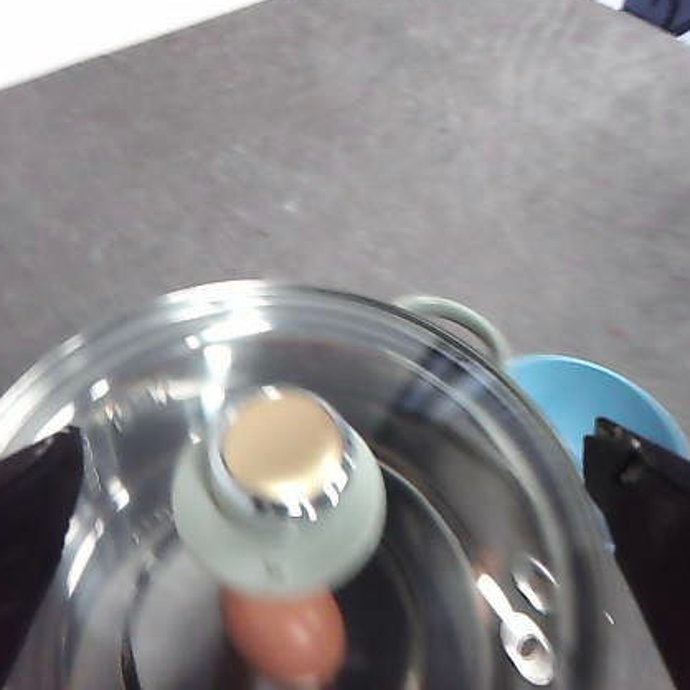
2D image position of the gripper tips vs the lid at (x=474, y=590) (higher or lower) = higher
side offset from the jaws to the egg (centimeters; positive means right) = -2
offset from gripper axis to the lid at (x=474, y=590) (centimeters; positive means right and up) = (+6, -16)
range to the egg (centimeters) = 31
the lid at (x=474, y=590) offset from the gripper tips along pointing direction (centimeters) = 14
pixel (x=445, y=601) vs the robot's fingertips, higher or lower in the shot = lower
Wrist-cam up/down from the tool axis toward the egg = down
